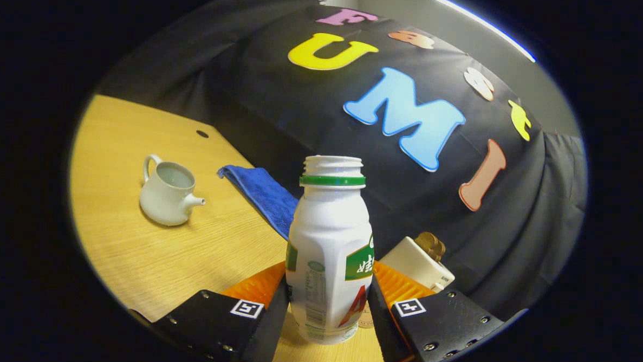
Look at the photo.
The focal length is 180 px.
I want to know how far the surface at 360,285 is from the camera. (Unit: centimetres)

Roughly 8.4 cm.

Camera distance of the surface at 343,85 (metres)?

Roughly 0.481 m from the viewpoint.

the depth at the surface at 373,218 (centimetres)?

49.5 cm or so.

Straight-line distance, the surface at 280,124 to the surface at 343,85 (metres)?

Looks like 0.250 m.

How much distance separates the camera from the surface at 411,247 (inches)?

Close to 14.2 in.

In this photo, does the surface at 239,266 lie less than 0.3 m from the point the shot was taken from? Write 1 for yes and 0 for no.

1

